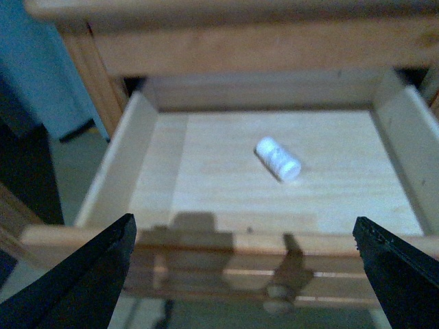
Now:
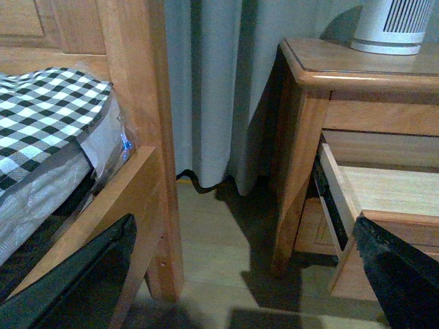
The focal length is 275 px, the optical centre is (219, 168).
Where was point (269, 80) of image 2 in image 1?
out of view
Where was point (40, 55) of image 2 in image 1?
out of view
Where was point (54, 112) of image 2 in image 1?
out of view
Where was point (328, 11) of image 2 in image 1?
out of view
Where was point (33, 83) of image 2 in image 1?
out of view
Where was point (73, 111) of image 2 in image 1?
out of view
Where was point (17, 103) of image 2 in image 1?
out of view
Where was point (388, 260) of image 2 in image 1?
on the gripper
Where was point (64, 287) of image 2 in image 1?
on the gripper
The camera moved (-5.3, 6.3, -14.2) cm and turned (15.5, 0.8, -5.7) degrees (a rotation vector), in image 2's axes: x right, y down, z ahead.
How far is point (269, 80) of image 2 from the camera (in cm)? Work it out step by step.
Match in image 1: out of view, so can't triangulate
Depth by eye ≈ 72.9 cm
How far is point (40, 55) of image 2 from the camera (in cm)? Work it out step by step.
Match in image 1: out of view, so can't triangulate
Depth by eye ≈ 33.8 cm
